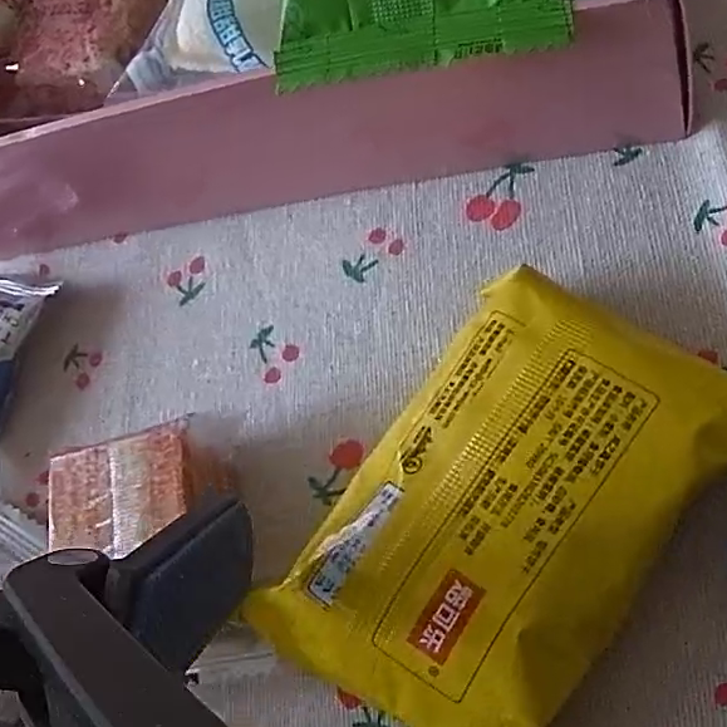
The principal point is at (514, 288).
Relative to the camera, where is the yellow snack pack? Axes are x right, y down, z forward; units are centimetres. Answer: [-0.1, 3.6, 12.8]
